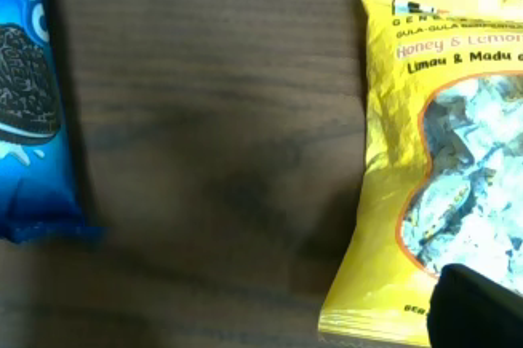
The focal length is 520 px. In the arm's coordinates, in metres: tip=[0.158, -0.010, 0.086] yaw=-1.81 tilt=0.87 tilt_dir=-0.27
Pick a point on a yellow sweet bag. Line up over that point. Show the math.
Yellow sweet bag: pixel (512, 51)
Going straight down, the gripper lands at: (171, 310)
Gap right in the image ≈ 0.116 m
Gap up in the image ≈ 0.083 m
Image right, in the arm's axes = (cos(yaw), sin(yaw)) = (cos(-1.81), sin(-1.81)) = (-0.237, -0.972)
Image up, in the arm's axes = (-sin(yaw), cos(yaw)) = (0.972, -0.237)
Move = gap right × image right + gap up × image up = 0.116 × (-0.237, -0.972) + 0.083 × (0.972, -0.237) = (0.053, -0.132) m
New position = tip + move = (0.158, -0.010) + (0.053, -0.132) = (0.211, -0.142) m
Length of the move = √(0.053² + (-0.132)²) = 0.142 m
Lined up already (within 0.02 m)? 0.142 ≥ 0.02, so no
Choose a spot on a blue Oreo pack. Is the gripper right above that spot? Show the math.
Blue Oreo pack: pixel (8, 171)
Going straight down, the gripper lands at: (171, 310)
Gap right in the image ≈ -0.052 m
Gap up in the image ≈ 0.038 m
Image right, in the arm's axes = (cos(yaw), sin(yaw)) = (cos(-1.81), sin(-1.81)) = (-0.237, -0.972)
Image up, in the arm's axes = (-sin(yaw), cos(yaw)) = (0.972, -0.237)
Move = gap right × image right + gap up × image up = -0.052 × (-0.237, -0.972) + 0.038 × (0.972, -0.237) = (0.049, 0.042) m
New position = tip + move = (0.158, -0.010) + (0.049, 0.042) = (0.207, 0.032) m
Length of the move = √(0.049² + 0.042²) = 0.065 m
Lined up (within 0.02 m)? 0.065 ≥ 0.02, so no
